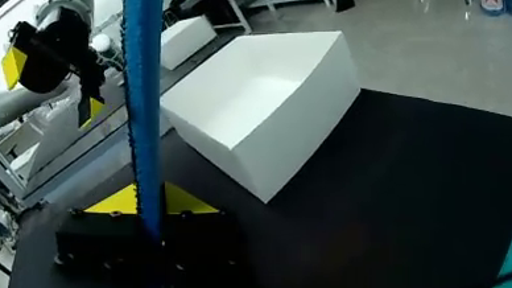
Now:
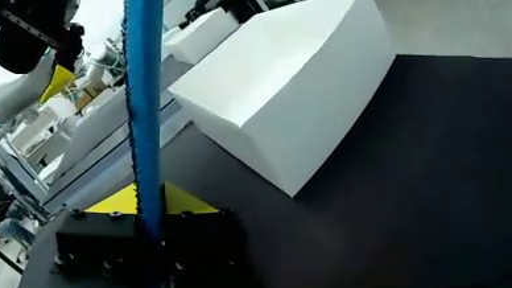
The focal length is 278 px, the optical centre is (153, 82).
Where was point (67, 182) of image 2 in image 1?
[47, 178]
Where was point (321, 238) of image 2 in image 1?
[289, 236]
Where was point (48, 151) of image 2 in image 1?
[17, 142]
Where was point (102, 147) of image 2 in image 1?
[81, 143]
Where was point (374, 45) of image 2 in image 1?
[342, 83]
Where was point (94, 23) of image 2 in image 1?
hidden
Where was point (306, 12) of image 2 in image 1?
[289, 45]
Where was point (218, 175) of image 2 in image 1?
[200, 180]
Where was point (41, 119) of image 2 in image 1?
hidden
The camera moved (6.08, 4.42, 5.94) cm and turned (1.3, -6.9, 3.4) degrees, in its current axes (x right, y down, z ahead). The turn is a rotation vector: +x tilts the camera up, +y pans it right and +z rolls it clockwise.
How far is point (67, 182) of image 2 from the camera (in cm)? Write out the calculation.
In image 1: (47, 178)
Lens distortion: too large to triangulate
Depth by eye ≈ 113.4 cm
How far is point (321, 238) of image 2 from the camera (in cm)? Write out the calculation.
In image 1: (289, 236)
Lens distortion: too large to triangulate
Depth by eye ≈ 22.9 cm
